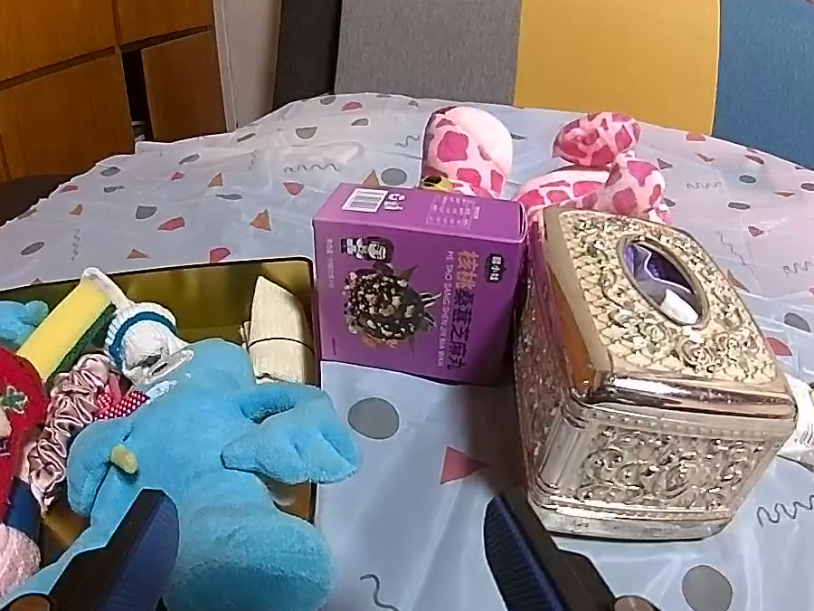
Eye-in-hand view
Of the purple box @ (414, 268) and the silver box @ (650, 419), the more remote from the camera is the purple box.
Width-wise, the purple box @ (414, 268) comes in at 11.6 cm.
